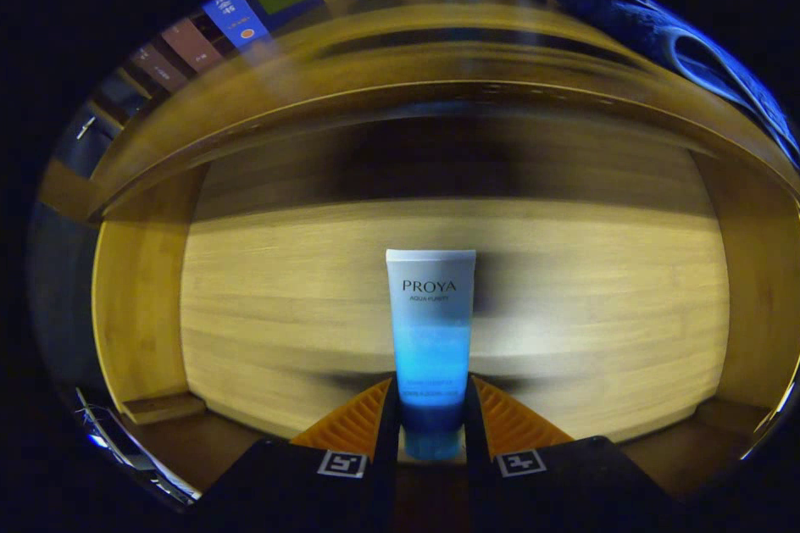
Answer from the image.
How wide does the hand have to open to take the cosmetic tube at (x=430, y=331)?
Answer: The width across the cosmetic tube at (x=430, y=331) works out to 0.031 meters.
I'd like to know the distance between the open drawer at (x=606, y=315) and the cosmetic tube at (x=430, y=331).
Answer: The distance from the open drawer at (x=606, y=315) to the cosmetic tube at (x=430, y=331) is 0.095 meters.
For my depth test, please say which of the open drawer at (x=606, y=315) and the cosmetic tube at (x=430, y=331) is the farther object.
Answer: Measured from the camera, the farther of the open drawer at (x=606, y=315) and the cosmetic tube at (x=430, y=331) is the open drawer.
